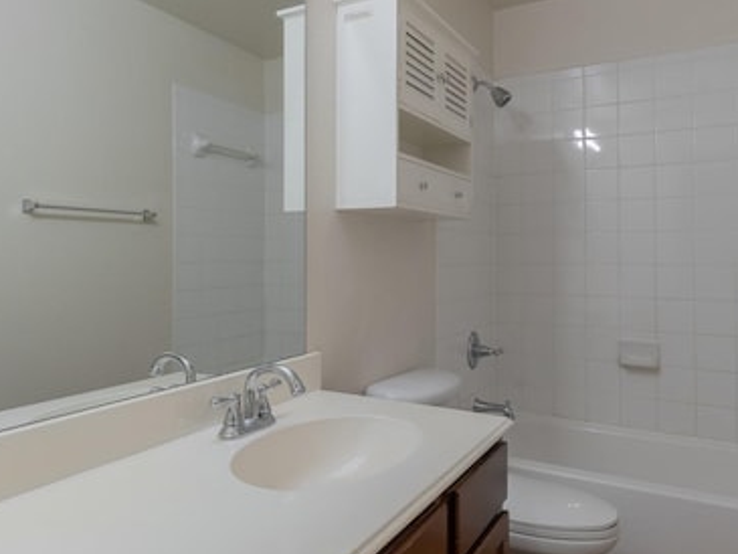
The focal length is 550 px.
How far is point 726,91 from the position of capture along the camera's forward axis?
7.54 feet

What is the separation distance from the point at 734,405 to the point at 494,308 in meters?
1.10

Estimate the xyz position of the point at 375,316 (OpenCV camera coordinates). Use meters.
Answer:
(0.02, 0.13, 1.78)

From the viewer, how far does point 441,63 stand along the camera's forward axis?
1.69 metres

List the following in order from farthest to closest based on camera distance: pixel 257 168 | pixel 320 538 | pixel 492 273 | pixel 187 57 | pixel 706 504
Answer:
pixel 492 273, pixel 706 504, pixel 257 168, pixel 187 57, pixel 320 538

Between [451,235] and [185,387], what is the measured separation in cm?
148

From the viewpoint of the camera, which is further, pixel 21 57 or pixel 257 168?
pixel 257 168

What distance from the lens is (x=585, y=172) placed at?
2.57 m

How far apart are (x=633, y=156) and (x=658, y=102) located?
25 cm

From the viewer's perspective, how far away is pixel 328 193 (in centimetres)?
156

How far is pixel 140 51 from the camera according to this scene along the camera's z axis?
105cm

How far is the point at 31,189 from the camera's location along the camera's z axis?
0.87m

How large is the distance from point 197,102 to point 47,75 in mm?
338

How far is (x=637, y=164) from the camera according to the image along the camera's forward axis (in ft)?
8.09

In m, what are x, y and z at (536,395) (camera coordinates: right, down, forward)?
(0.83, 0.58, 2.70)

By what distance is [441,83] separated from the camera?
1691mm

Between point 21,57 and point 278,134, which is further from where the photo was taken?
point 278,134

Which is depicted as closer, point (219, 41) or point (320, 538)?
point (320, 538)

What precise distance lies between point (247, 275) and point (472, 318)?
1.44 metres

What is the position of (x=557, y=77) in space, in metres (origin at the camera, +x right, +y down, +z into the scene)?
(0.91, -0.97, 2.63)

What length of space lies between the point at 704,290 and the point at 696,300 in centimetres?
5

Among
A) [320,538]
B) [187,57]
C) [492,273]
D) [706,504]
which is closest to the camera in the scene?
[320,538]

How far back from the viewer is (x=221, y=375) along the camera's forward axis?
4.01 feet
